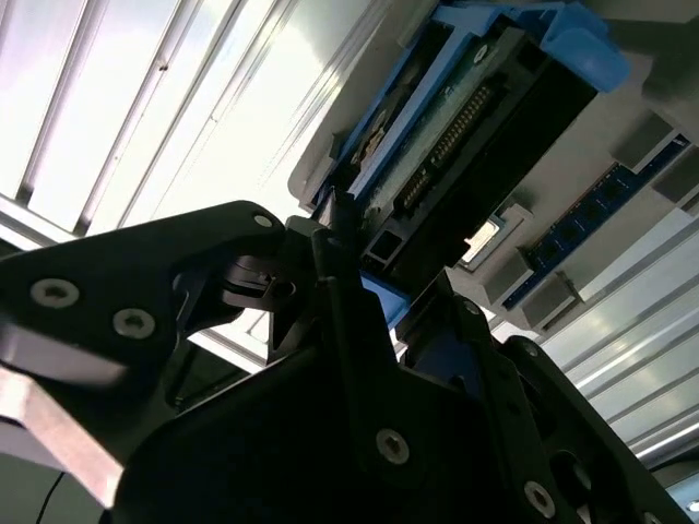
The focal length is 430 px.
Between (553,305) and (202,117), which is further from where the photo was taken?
(553,305)

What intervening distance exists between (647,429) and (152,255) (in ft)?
1.479

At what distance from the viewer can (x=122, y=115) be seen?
25.9cm

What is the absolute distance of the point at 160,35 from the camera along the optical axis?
23.4 cm

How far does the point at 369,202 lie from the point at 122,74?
0.194 m

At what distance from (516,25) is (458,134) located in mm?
30

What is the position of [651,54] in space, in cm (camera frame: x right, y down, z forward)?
(8.6, -5.8, 12.1)

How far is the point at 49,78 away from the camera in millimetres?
249

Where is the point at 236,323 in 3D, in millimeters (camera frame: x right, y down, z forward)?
(-87, 51, 339)

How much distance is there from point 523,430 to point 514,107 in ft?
0.230

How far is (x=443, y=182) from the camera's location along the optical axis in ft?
0.359

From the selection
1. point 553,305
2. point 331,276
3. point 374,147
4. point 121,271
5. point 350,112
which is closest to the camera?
point 121,271

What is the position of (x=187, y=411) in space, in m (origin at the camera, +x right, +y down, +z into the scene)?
(-0.025, 0.024, 0.068)

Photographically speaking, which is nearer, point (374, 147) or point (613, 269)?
point (374, 147)

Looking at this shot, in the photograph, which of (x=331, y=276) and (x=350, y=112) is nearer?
(x=331, y=276)

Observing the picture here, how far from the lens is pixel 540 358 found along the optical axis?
0.118 meters

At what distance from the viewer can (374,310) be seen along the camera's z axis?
0.312 feet

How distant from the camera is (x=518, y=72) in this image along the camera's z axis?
0.320ft

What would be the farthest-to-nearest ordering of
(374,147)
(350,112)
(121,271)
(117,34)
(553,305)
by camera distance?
(553,305), (117,34), (350,112), (374,147), (121,271)

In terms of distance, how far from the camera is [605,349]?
13.14 inches

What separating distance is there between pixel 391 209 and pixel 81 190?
0.257 meters

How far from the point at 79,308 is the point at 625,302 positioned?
345 mm

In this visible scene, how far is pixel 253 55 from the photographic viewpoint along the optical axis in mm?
238
